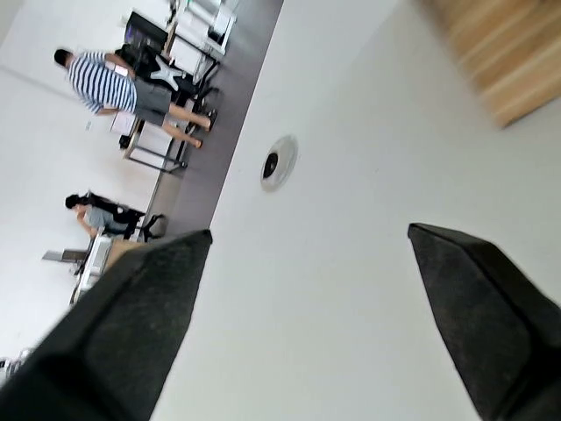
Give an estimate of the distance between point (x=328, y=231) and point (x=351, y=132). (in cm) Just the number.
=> 8.0
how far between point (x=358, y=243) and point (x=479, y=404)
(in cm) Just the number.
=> 11.2
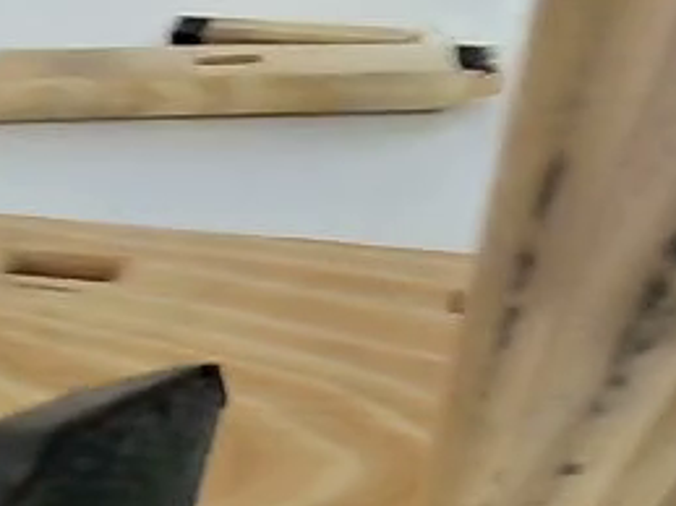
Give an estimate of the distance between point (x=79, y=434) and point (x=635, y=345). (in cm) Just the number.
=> 6.5
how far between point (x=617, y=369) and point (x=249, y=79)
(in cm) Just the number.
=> 29.5
